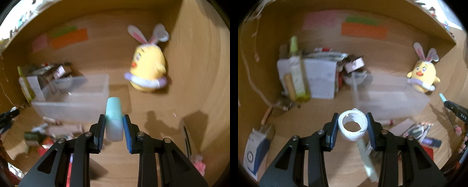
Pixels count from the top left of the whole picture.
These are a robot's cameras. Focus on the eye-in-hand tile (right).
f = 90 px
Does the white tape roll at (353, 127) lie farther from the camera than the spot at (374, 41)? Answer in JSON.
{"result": false}
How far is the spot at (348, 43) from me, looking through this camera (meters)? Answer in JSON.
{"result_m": 0.347}
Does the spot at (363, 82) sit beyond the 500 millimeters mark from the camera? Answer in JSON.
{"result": false}
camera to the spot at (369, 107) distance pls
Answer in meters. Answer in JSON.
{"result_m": 0.196}
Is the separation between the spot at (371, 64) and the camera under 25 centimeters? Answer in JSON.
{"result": false}
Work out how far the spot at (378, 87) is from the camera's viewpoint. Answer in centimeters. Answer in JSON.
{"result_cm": 35.5}
